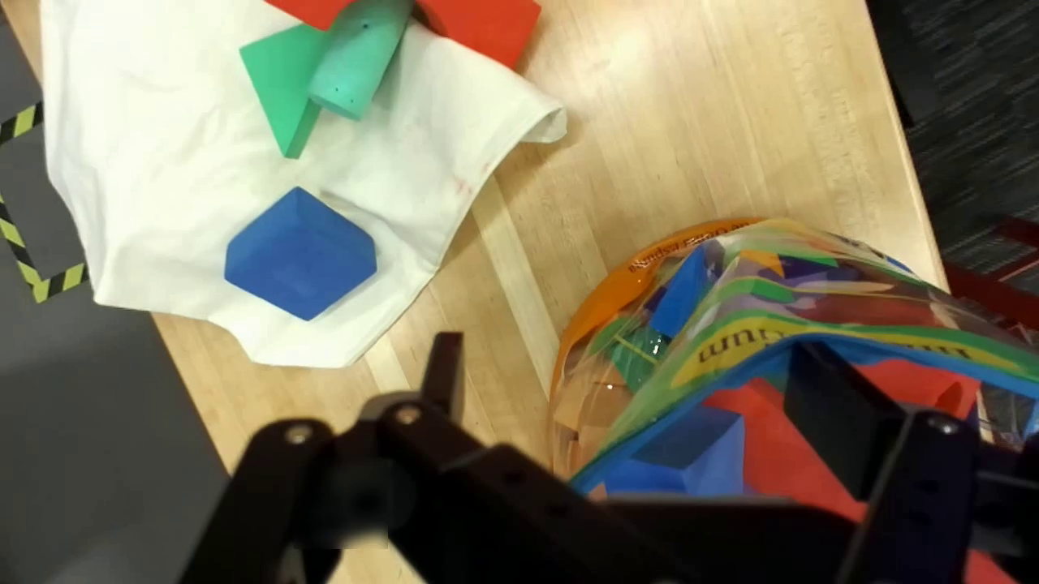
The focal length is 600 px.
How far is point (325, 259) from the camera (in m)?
0.421
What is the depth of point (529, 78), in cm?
41.8
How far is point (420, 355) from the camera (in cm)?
48.5
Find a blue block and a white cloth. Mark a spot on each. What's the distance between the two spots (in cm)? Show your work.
Blue block: at (299, 252), depth ≈ 41.1 cm
White cloth: at (162, 186), depth ≈ 42.1 cm
Gap in the image plane ≈ 11.1 cm
Depth gap = 42.1 - 41.1 = 1.0 cm
Distance = √(gap in the image plane² + depth gap²) = √(11.1² + 1.0²) = 11.1 cm
